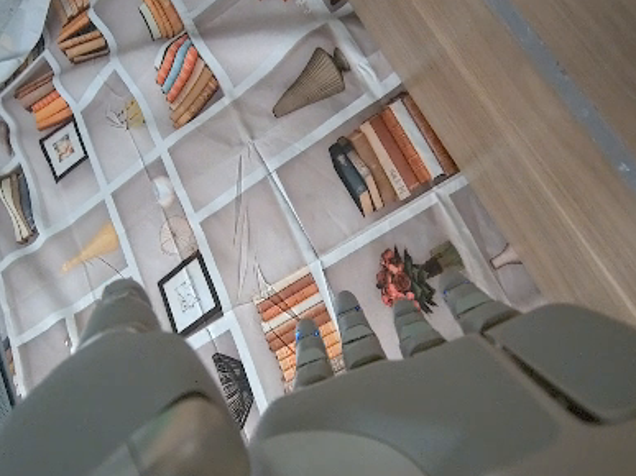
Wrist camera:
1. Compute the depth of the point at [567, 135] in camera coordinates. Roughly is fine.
26 centimeters
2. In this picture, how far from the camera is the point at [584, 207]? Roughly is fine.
28 centimeters
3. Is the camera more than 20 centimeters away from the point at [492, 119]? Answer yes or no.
yes
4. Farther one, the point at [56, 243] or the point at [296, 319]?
the point at [56, 243]
